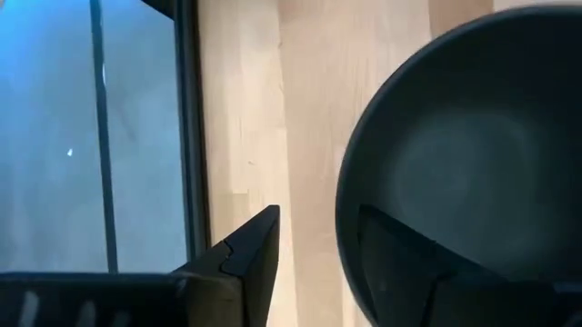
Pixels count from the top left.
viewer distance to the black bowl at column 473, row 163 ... 18 cm.
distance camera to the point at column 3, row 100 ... 173 cm.
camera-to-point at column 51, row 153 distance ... 159 cm.
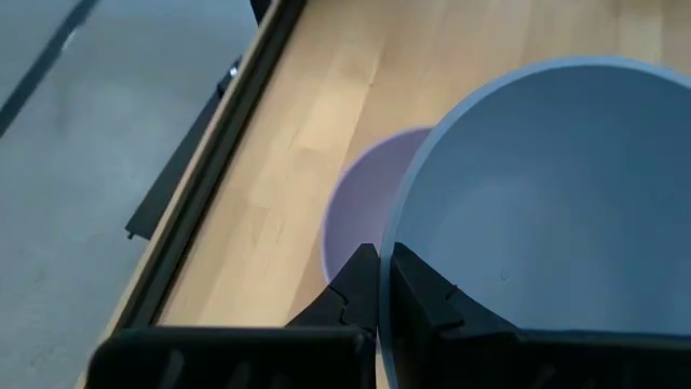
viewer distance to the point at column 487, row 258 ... 14 cm.
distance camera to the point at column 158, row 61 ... 143 cm.
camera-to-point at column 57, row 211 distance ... 121 cm.
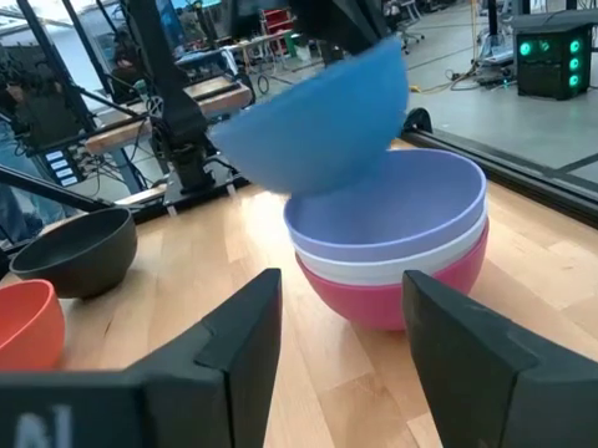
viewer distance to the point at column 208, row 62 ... 319 cm.
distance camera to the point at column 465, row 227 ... 25 cm.
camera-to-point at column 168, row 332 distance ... 41 cm.
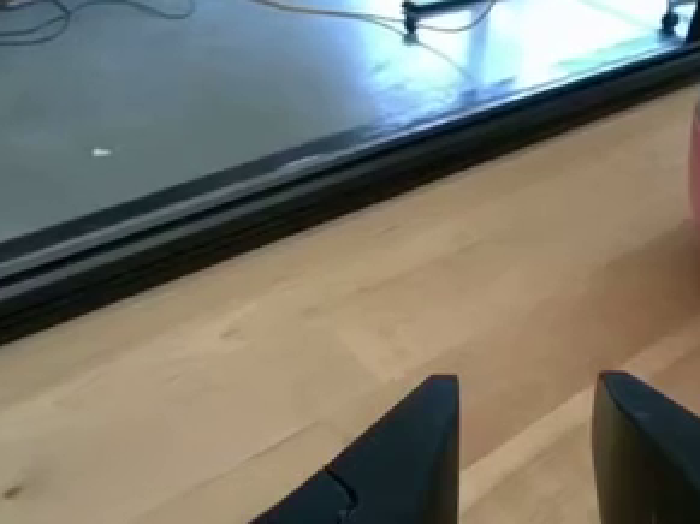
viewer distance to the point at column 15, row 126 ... 218 cm.
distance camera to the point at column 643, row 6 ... 320 cm.
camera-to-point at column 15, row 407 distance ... 29 cm.
